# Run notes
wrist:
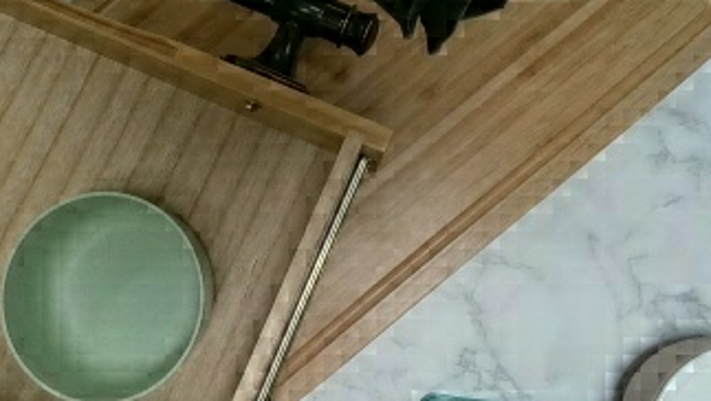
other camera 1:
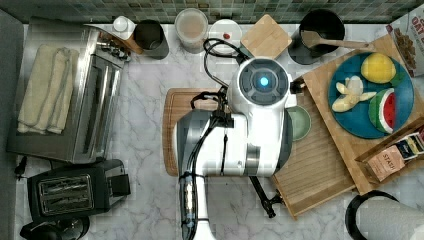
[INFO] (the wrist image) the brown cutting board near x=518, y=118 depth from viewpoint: 43 centimetres
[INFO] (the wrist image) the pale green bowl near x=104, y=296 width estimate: 12 centimetres
